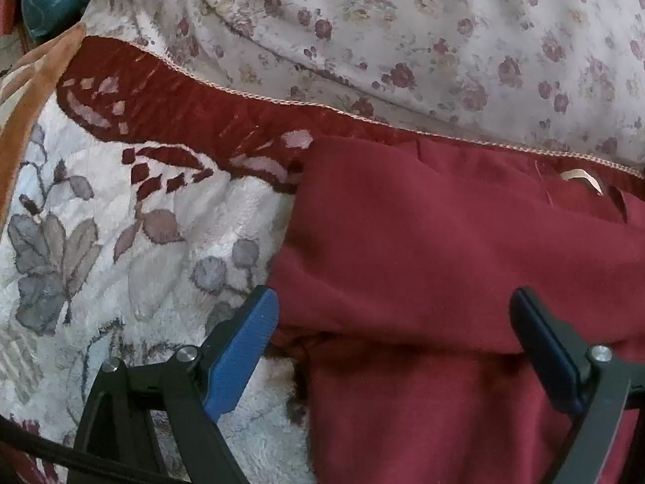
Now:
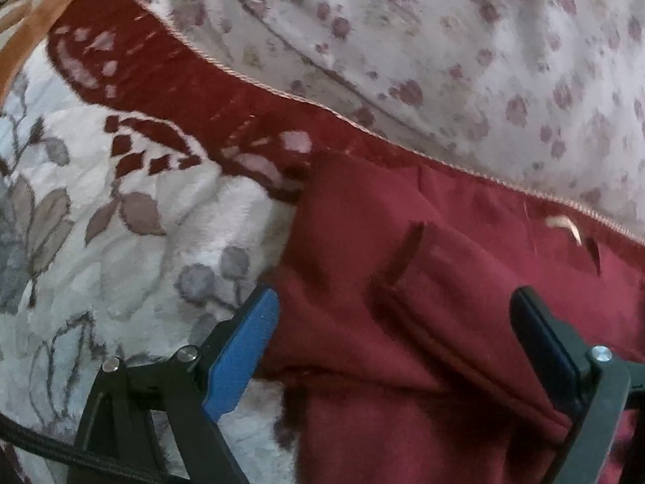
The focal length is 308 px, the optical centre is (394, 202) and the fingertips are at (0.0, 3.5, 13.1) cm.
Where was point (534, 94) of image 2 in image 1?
[523, 53]
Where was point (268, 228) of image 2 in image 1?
[276, 218]
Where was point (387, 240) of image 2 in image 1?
[388, 208]
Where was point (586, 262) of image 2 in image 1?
[610, 211]
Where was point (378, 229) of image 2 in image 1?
[376, 201]
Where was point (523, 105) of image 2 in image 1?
[515, 66]
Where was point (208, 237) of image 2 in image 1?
[218, 233]
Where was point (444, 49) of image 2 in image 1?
[425, 27]
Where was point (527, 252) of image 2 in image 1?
[541, 205]
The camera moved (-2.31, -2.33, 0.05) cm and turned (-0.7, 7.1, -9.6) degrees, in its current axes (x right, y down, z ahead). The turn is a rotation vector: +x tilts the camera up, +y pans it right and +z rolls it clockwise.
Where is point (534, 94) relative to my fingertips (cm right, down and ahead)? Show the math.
Match in image 1: (523, 53)
Lens distortion: too large to triangulate
Depth by eye: about 28.6 cm
Right of the camera: about 14.7 cm
Down from the camera: about -11.4 cm
Offset = (right, down, depth) - fingertips = (14.7, -11.4, 28.6) - (0.0, 3.5, 13.1) = (14.7, -14.9, 15.5) cm
Would closing now pinch that exact spot? no
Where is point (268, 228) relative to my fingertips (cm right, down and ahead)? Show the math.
Match in image 1: (276, 218)
Lens distortion: small
Corrected for the turn = (276, 218) rotated by (0.7, -7.1, 9.6) degrees = (229, 191)
Parallax in x = 229 - 268 = -39 px
Pixels from centre = 229 - 394 = -165 px
Depth = (focal length * move right - pixels from centre * move ahead) / parallax = (308 * (-2.31) - (-165) * 0.05) / (-39) = (-711.48 - (-8.25)) / (-39) = -703.23 / (-39) = 18.0 cm
Right of the camera: about -7.8 cm
Down from the camera: about 1.6 cm
Offset = (right, down, depth) - fingertips = (-7.8, 1.6, 18.0) - (0.0, 3.5, 13.1) = (-7.8, -1.9, 4.9) cm
Would closing now pinch that exact spot? no
